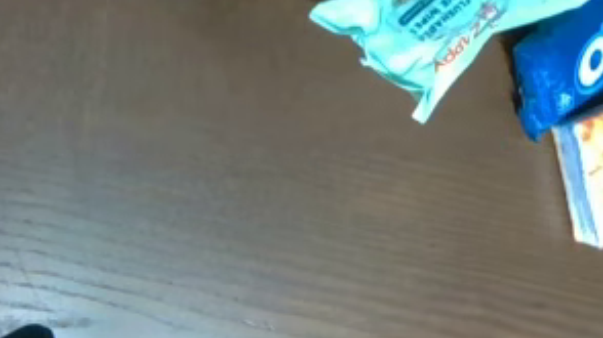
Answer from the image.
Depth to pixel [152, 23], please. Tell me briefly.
Close to 323 millimetres.
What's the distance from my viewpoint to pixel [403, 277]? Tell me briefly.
Around 360 millimetres.
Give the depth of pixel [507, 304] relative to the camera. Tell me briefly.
About 374 millimetres.
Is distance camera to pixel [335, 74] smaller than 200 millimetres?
No.
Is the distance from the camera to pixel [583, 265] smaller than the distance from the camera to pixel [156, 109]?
No.
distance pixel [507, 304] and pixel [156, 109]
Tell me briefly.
About 219 millimetres, straight-line.
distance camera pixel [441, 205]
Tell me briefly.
Depth: 361 millimetres.
